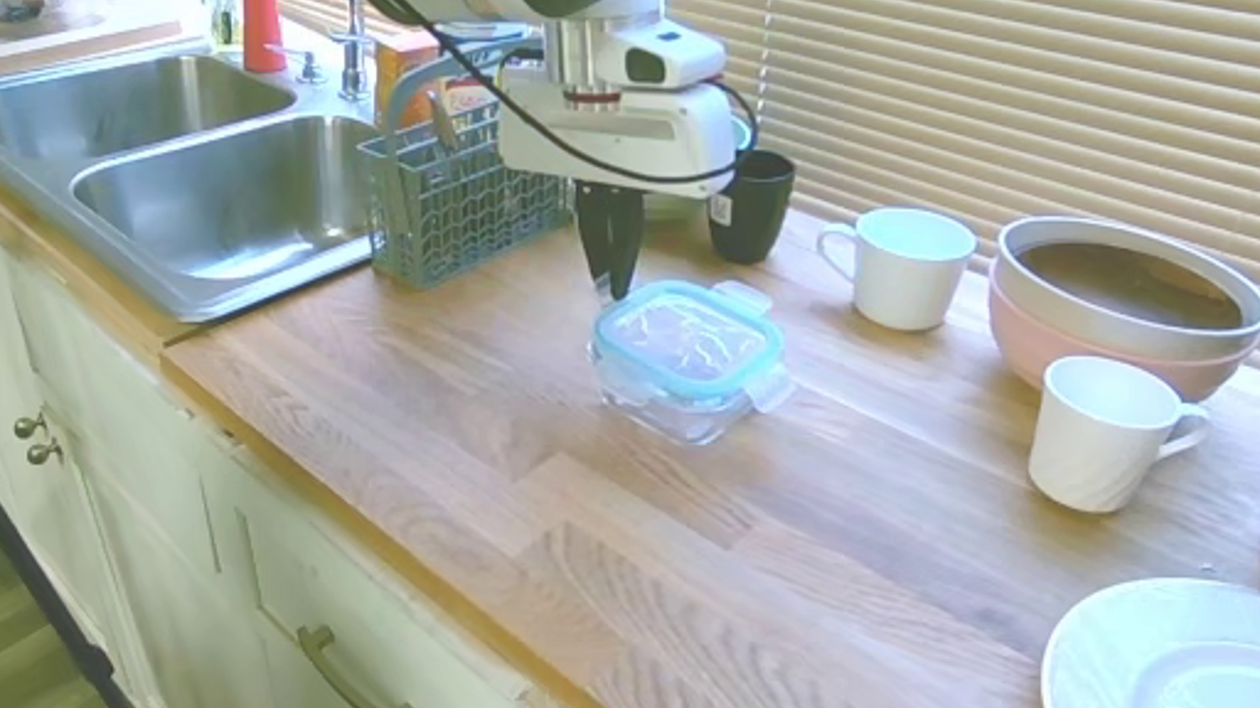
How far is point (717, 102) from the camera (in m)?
0.65
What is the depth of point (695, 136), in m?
0.64
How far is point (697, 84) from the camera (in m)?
0.65
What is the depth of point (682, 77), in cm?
62.9
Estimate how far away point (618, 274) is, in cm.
74.7
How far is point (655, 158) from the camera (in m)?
0.68
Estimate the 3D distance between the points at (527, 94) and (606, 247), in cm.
13.4
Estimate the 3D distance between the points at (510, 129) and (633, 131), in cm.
12.2
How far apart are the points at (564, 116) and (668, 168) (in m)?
0.10
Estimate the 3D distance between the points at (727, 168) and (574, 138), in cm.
12.2
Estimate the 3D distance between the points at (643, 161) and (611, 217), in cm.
6.4
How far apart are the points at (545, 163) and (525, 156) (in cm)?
2.0
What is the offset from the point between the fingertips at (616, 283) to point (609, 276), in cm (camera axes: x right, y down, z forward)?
-0.6, -0.6, -0.5
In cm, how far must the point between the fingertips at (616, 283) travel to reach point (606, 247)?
3.4
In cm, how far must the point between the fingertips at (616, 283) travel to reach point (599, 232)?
4.9
